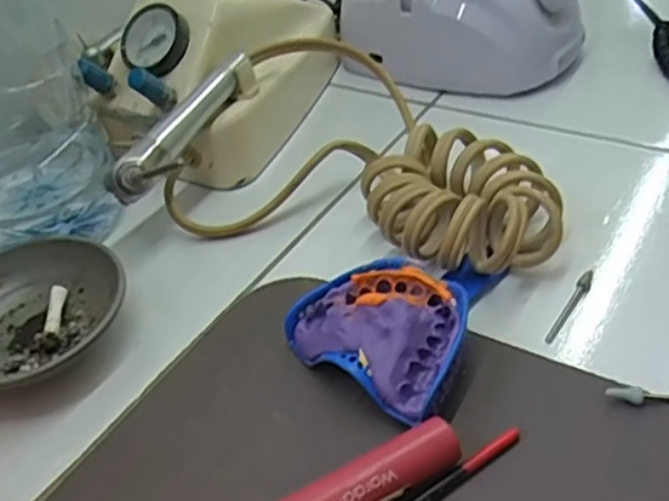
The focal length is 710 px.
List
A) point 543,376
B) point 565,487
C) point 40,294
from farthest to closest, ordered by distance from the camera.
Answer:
point 40,294 → point 543,376 → point 565,487

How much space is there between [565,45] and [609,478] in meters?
0.30

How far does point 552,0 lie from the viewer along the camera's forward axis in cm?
42.8

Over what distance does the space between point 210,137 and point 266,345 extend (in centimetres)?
13.2

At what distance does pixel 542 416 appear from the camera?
0.855 feet

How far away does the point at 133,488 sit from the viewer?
26.2 centimetres

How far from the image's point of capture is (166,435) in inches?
10.87

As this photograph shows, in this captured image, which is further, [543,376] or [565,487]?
[543,376]

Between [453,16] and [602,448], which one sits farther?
[453,16]

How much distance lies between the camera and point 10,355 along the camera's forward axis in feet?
1.03

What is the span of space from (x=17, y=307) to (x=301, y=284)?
0.13m

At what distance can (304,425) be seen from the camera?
0.27 metres

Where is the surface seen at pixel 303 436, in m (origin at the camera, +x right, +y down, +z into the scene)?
(-0.012, 0.070, 0.269)

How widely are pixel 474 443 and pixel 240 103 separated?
219mm

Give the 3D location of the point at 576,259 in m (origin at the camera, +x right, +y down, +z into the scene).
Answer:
(0.111, 0.004, 0.328)

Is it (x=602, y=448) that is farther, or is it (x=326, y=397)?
(x=326, y=397)

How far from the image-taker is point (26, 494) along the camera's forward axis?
0.28 meters

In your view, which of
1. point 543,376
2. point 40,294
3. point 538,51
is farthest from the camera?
point 538,51

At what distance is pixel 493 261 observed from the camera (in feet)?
1.00

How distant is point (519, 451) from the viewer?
24.9 centimetres

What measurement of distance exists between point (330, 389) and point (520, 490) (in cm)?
8.2

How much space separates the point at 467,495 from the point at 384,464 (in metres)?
0.03

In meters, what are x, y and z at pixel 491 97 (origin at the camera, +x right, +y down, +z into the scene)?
(0.097, -0.095, 0.442)
